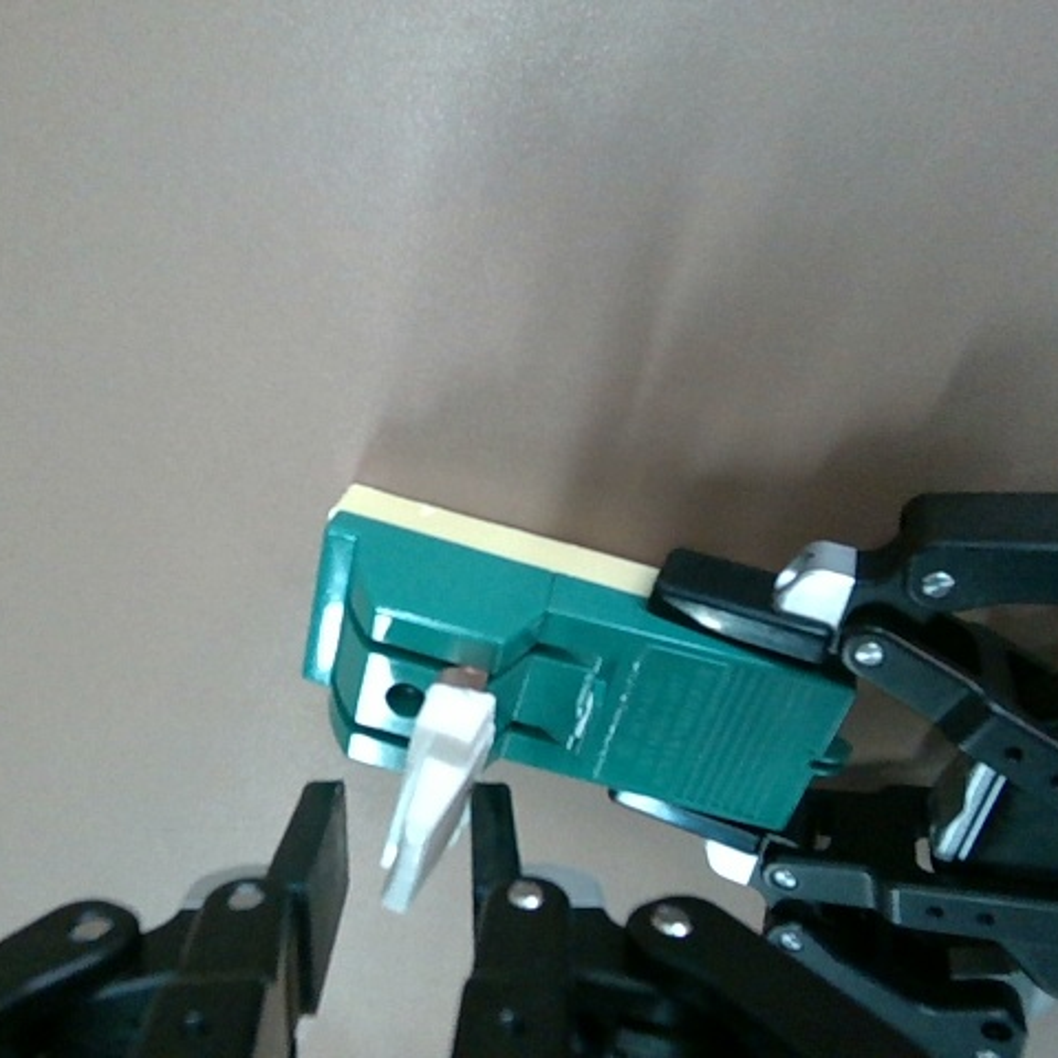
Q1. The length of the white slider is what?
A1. 4.7 centimeters

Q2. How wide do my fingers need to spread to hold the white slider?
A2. 1.2 centimeters

